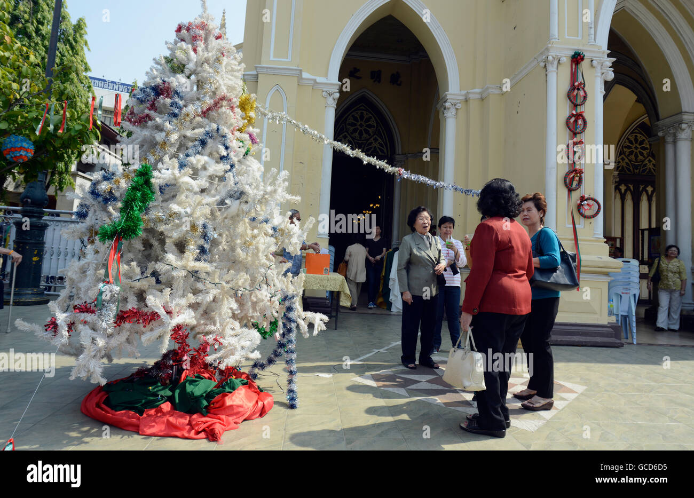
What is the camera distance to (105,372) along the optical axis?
3.68 m

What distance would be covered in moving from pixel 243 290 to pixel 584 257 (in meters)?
5.49

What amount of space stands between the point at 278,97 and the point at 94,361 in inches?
250

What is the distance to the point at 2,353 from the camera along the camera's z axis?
4055 millimetres

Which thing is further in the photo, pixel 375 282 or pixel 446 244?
pixel 375 282

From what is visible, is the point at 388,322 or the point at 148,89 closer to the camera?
the point at 148,89

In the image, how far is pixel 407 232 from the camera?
492 inches

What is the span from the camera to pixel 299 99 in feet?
26.2

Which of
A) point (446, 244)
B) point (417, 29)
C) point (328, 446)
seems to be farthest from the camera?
point (417, 29)

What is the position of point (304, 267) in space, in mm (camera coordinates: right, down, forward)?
(-722, 318, 6859)

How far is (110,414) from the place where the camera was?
2.64 metres

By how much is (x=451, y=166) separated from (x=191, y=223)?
6.79m

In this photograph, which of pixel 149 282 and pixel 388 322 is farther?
pixel 388 322

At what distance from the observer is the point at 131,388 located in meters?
2.88

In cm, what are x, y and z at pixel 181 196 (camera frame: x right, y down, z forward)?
(-112, -35, 273)

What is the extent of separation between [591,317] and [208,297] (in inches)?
231

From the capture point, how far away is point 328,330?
634 centimetres

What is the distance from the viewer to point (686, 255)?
28.0 feet

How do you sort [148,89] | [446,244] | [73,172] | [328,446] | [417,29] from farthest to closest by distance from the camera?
1. [73,172]
2. [417,29]
3. [446,244]
4. [148,89]
5. [328,446]

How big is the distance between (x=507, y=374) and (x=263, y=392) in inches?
72.5

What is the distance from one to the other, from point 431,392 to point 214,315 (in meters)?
2.02

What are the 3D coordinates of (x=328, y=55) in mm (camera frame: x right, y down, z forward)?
(-377, -3967, 8258)

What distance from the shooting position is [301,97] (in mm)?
8008
